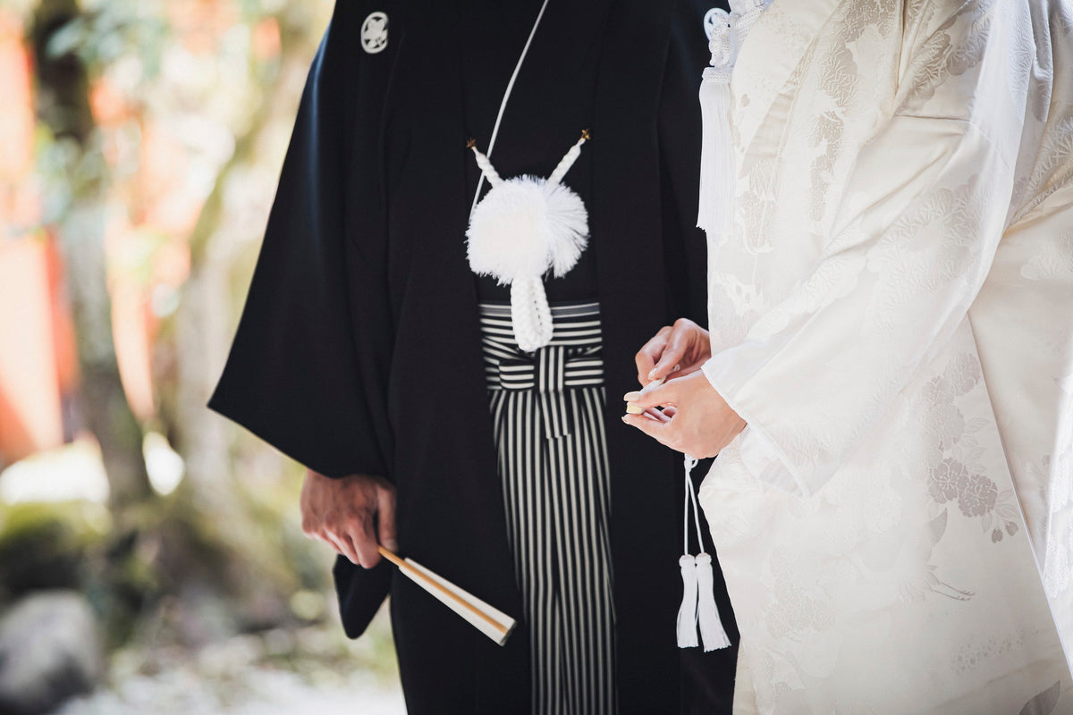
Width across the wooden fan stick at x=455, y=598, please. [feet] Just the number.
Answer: 0.1
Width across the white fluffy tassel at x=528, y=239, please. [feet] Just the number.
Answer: 0.5
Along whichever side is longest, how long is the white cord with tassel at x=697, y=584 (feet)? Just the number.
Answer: 0.7
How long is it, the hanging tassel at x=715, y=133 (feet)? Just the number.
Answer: 0.7
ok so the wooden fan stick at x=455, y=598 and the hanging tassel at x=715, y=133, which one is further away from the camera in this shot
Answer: wooden fan stick
